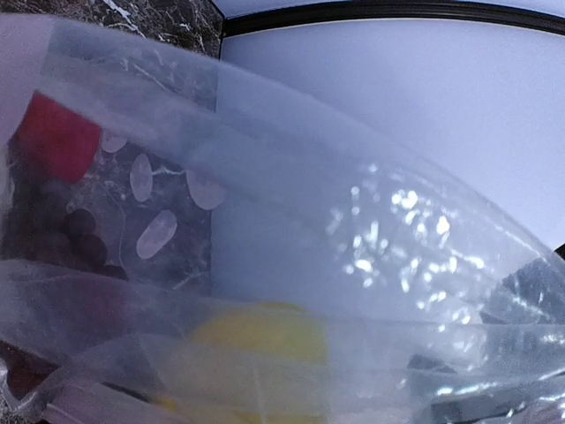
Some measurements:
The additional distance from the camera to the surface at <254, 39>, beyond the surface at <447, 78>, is 102 mm.
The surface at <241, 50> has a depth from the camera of 563 mm.
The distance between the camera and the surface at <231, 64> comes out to 568 mm.
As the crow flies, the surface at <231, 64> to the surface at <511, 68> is 566 mm.
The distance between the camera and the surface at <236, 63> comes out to 565 mm.
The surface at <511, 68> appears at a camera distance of 410 mm.
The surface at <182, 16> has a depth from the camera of 372 mm.
